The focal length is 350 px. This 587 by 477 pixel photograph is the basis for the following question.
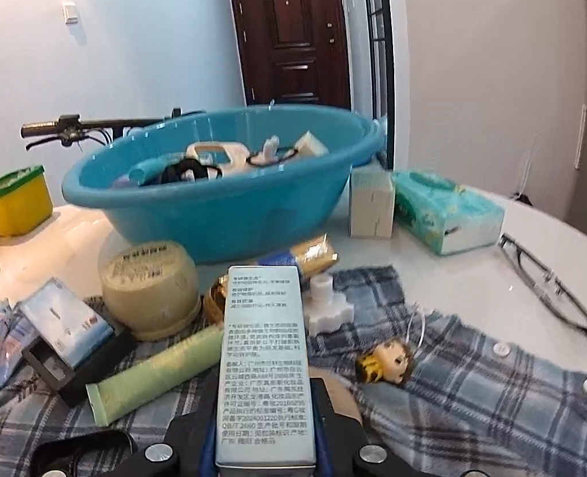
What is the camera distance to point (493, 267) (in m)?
0.294

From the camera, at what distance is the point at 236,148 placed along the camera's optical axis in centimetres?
39.1

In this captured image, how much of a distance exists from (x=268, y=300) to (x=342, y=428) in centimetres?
5.3

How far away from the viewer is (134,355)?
0.220 meters

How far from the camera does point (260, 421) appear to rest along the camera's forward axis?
0.282 feet

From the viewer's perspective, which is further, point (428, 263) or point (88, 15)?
point (88, 15)

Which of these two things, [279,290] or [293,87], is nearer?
[279,290]

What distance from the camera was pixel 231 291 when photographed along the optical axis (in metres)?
0.125

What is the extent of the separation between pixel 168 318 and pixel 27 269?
0.275m

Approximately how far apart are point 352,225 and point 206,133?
0.284m

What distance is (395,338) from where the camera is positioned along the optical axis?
0.222 meters

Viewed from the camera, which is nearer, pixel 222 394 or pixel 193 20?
pixel 222 394

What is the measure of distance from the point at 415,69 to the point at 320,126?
3.599ft

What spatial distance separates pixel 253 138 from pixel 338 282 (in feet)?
1.000

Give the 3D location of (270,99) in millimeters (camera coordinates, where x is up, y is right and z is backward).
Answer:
(1638, -232, -3921)

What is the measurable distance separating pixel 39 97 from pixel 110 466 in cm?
122.7

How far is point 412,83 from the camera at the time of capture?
130.7 cm

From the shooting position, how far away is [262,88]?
3853mm

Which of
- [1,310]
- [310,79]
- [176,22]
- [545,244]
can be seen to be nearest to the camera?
[1,310]

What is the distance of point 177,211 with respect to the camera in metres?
0.248

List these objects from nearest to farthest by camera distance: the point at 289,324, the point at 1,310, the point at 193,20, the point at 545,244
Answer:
the point at 289,324, the point at 1,310, the point at 545,244, the point at 193,20

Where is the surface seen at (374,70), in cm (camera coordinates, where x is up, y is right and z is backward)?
(141.4, 68.7, -264.8)

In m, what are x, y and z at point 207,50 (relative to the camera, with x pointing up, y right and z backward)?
(1.604, -0.663, -2.589)
